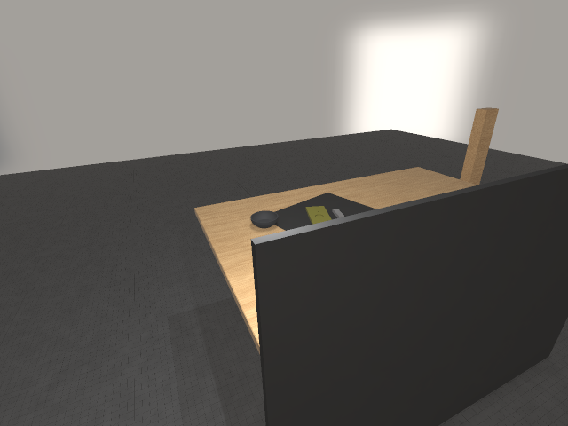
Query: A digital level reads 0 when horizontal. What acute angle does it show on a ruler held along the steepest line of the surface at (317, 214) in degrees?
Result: 2
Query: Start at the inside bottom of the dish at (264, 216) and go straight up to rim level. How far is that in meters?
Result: 0.029
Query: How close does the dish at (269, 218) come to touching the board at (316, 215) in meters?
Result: 0.129
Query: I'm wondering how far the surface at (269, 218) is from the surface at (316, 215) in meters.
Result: 0.189
